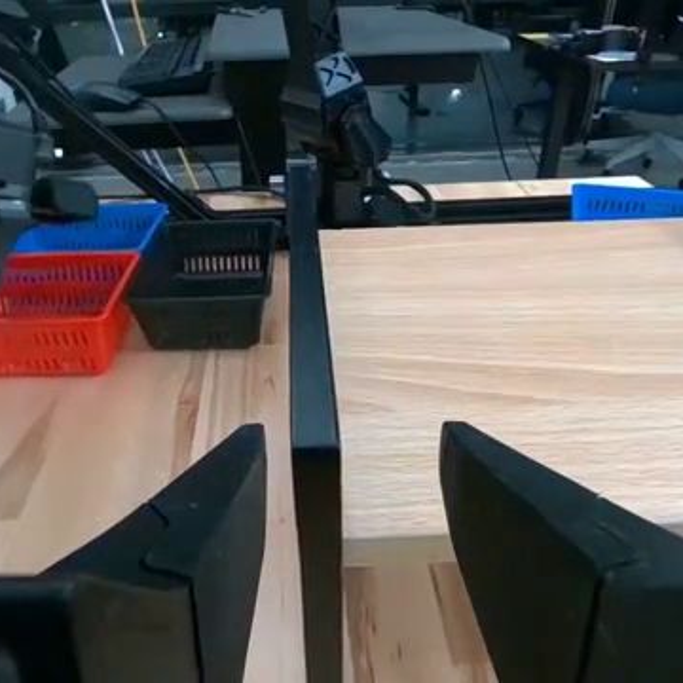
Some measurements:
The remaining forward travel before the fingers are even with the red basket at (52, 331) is 33.9 centimetres.
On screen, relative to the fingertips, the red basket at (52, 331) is higher.
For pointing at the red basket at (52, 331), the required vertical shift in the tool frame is down.
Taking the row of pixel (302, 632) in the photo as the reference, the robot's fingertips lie above it.
